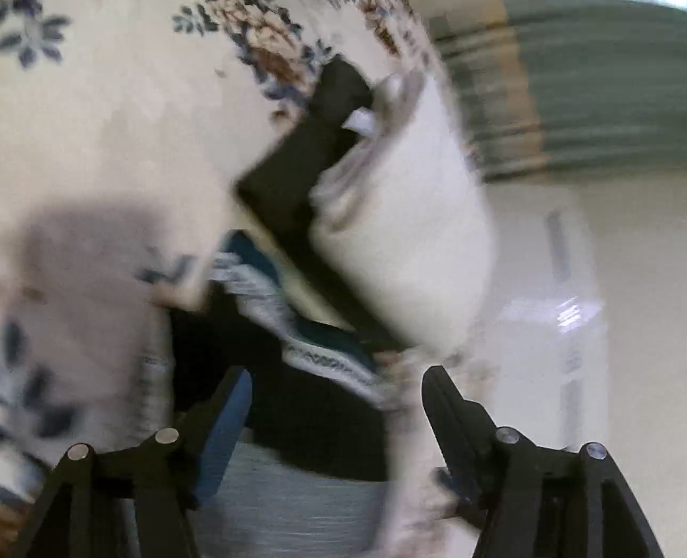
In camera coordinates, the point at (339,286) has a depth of 27.7 centimeters.
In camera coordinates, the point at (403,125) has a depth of 20.1 centimeters.
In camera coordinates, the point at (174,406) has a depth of 15.7 centimeters.
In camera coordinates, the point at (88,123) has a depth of 12.1 centimeters.
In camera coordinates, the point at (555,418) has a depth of 75.9 centimeters.
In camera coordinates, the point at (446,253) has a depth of 27.3 centimeters.
